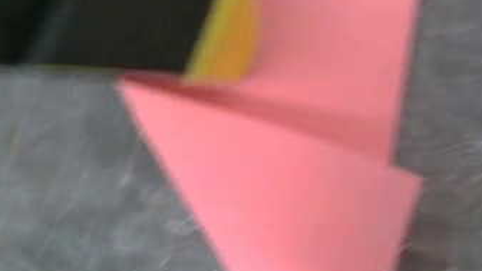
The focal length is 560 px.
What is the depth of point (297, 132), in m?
0.199
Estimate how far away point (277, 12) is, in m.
0.210
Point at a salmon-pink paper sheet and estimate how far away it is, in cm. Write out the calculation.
Location: (277, 157)
Endpoints: (122, 94), (390, 156)
Size in the image = √((390 − 122)² + (156 − 94)²) = 275 px
Real size ≈ 10.4 cm
Distance from the camera = focal length × real size / size in the image = 560 × 10.4 / 275 = 21.2 cm
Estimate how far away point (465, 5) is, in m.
0.198
